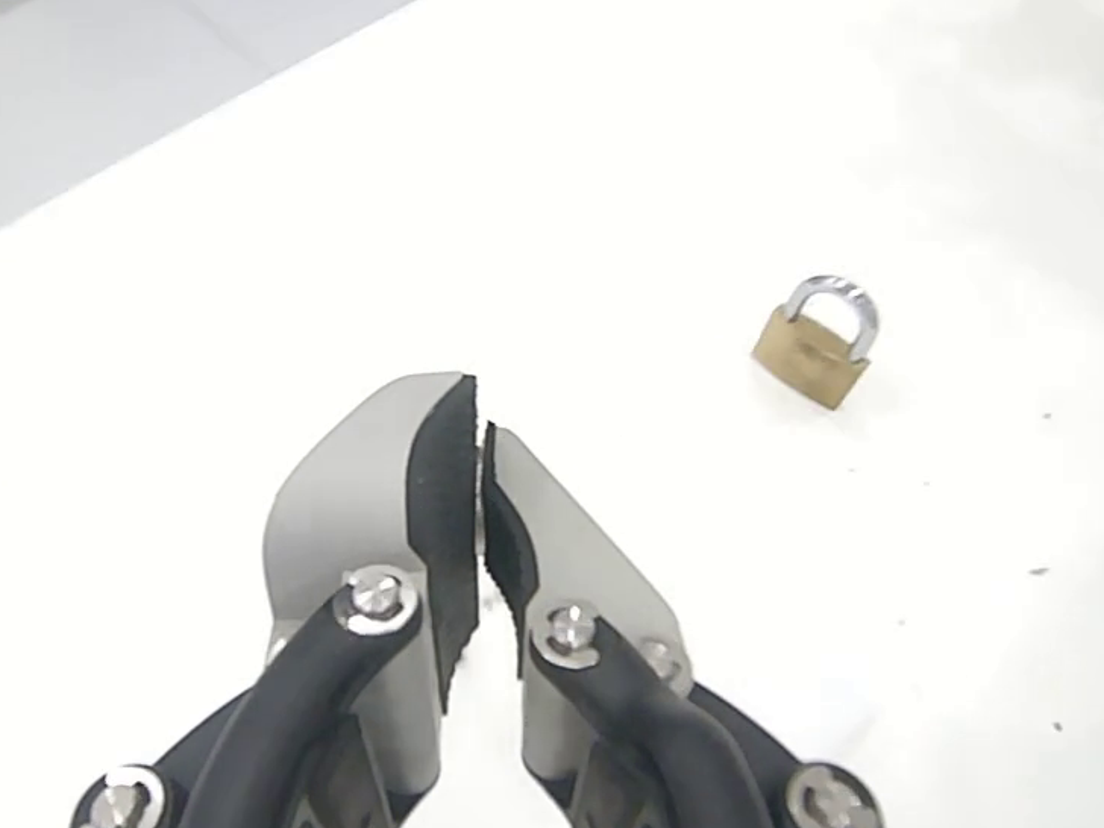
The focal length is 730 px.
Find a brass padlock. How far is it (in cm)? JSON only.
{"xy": [815, 341], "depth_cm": 30.6}
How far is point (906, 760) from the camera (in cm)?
25.6
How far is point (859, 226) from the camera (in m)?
0.37
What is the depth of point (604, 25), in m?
0.45
